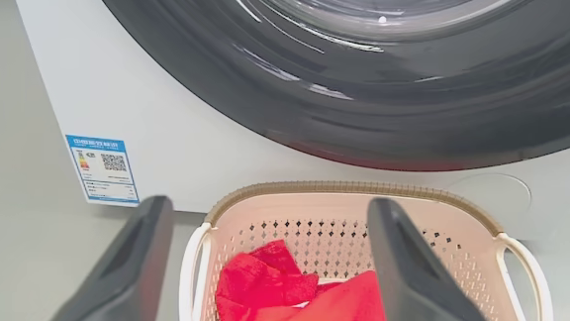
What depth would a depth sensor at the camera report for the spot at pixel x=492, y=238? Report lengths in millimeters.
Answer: Roughly 440 mm
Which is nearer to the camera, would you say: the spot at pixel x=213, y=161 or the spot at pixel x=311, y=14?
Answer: The spot at pixel x=311, y=14
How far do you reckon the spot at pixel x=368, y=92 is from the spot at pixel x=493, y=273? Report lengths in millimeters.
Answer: Roughly 199 mm
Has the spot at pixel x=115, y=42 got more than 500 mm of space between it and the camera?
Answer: No
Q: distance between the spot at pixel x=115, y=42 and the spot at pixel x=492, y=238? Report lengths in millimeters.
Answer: Roughly 379 mm
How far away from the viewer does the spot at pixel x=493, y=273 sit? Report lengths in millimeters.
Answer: Roughly 439 mm
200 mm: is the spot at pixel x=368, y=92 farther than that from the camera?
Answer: Yes
